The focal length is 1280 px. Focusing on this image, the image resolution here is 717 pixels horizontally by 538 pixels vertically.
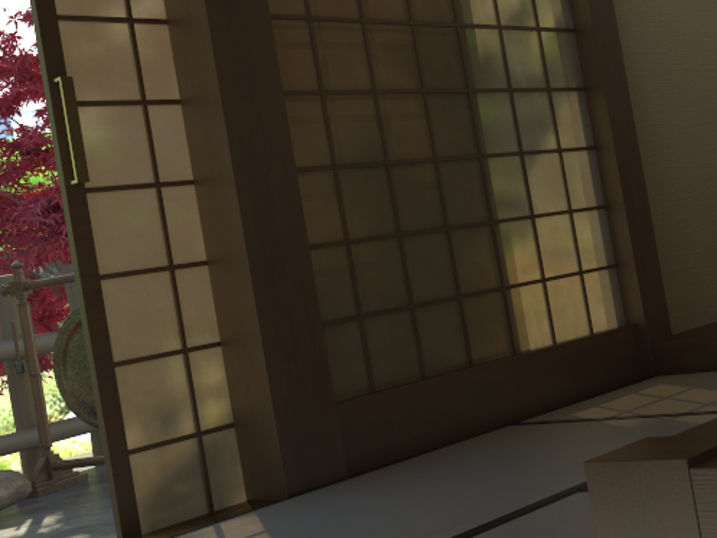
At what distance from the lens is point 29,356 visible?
5.88 meters

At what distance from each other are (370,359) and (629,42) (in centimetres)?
220

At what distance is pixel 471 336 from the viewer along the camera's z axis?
15.1ft

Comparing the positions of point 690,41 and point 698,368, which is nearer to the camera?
point 698,368

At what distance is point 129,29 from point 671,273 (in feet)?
9.12

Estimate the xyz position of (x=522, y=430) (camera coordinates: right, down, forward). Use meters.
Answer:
(0.55, 0.54, 4.29)

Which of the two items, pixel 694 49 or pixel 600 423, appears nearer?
pixel 600 423

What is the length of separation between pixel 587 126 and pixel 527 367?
116 cm

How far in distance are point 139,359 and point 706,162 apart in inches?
127

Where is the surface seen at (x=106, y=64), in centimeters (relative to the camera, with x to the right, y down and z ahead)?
(-74, -60, 377)

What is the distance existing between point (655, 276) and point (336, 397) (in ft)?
6.05

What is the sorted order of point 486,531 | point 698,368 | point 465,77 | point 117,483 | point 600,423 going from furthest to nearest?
point 698,368, point 465,77, point 600,423, point 117,483, point 486,531

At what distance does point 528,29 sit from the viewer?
506cm

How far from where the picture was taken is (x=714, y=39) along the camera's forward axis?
20.1ft

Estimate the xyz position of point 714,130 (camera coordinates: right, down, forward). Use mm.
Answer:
(1695, -659, 5996)

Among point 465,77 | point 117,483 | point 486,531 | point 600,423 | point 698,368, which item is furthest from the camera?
point 698,368

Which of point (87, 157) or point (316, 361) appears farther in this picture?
point (316, 361)

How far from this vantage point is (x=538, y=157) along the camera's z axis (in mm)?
5013

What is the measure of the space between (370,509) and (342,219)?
1.18 metres

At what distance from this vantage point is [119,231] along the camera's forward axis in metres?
3.73

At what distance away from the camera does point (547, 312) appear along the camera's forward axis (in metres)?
4.92

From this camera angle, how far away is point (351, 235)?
423 centimetres

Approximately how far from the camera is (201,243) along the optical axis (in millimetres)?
3929
